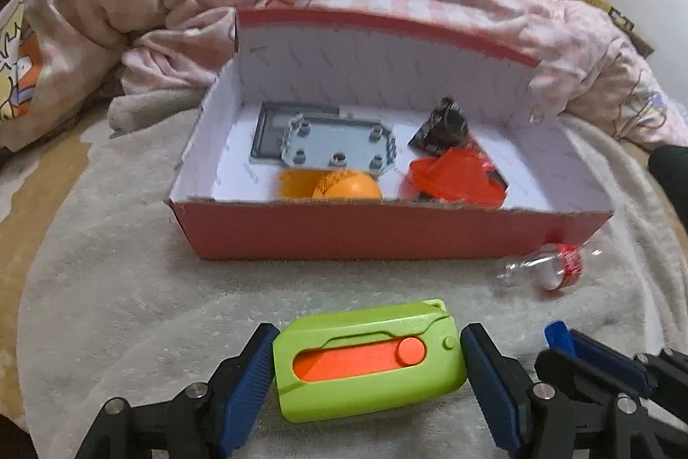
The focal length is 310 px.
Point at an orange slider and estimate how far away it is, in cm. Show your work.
Position in the image: (370, 360)
Endpoints: (357, 345), (361, 376)
Apparent size = sqrt((361 - 357)^2 + (376 - 345)^2) = 31 px
True size: about 1.1 cm
Depth = focal length * true size / apparent size = 310 * 1.1 / 31 = 11.0 cm
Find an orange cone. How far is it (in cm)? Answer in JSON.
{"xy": [457, 179], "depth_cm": 18.7}
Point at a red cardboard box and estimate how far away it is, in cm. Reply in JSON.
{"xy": [388, 230], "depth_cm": 15.5}
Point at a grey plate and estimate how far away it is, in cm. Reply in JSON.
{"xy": [340, 149], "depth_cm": 18.0}
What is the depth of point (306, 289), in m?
0.162
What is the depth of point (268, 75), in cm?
22.6
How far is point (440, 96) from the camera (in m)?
0.268
